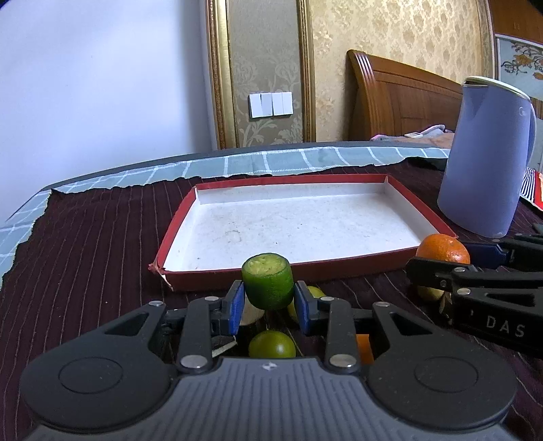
Question: I'd like to know which is nearer the camera: the small round green fruit at (272, 344) or point (127, 52). Format: JSON
Answer: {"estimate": "small round green fruit at (272, 344)"}

Question: I want to know how far point (443, 341) is from the camera. Give it in millimetres. Format: JSON
Answer: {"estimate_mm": 59}

Question: Give me the range from the camera to point (69, 256). Give it in millimetres. Format: JSON
Answer: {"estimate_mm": 287}

